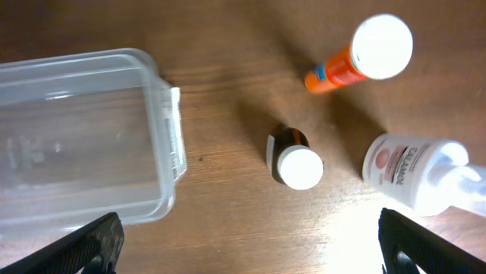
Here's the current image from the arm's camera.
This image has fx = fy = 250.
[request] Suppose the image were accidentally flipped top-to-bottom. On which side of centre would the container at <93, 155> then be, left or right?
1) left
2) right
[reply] 1
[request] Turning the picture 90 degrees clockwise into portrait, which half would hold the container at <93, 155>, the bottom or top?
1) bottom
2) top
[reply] 2
